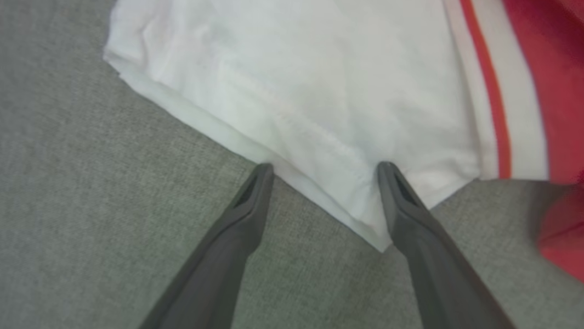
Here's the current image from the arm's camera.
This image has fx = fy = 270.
Pixel x=135, y=220 sits 0.108 metres from the camera.
Measured point to point, pixel x=299, y=39 and pixel x=355, y=316 are 0.106 metres apart.
Pixel x=355, y=316 lies at roughly 0.105 metres from the camera.
Measured from the camera, pixel x=526, y=226 is 0.095 metres away.
From the viewpoint of this photo, pixel x=359, y=230 is 0.099 metres away.
The camera sees pixel x=349, y=324 at a depth of 0.106 metres.
